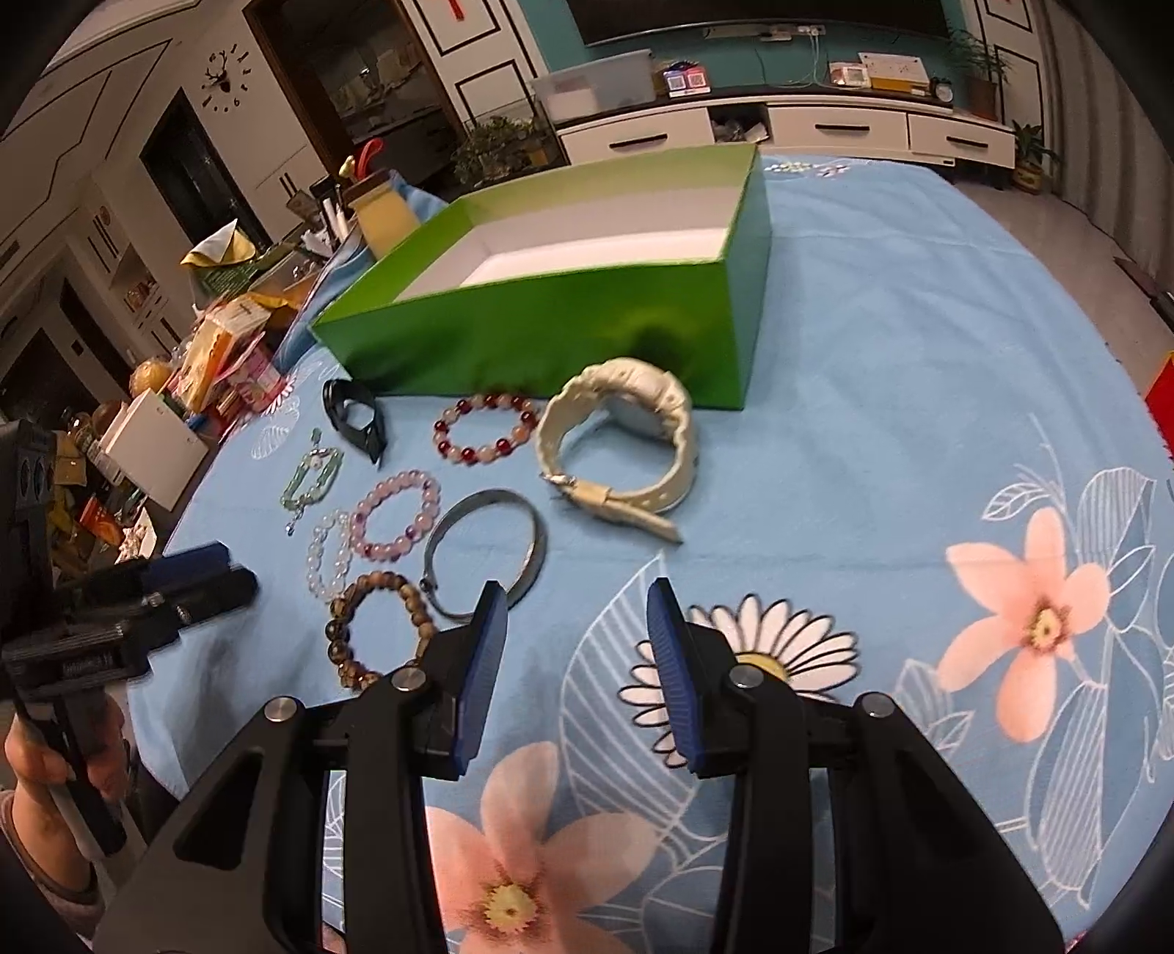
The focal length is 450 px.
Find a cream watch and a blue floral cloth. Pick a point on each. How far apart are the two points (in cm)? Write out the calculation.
Cream watch: pixel (642, 395), depth: about 16.7 cm
Blue floral cloth: pixel (931, 511), depth: about 13.2 cm
Gap across the image: about 11.7 cm
Depth gap = 16.7 - 13.2 = 3.5 cm
Straight-line distance = sqrt(gap across the image^2 + depth gap^2) = sqrt(11.7^2 + 3.5^2) = 12.2 cm
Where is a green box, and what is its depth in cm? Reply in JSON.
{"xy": [679, 227], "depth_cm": 31.6}
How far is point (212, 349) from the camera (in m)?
0.35
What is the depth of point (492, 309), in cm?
19.6
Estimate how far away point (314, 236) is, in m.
0.48
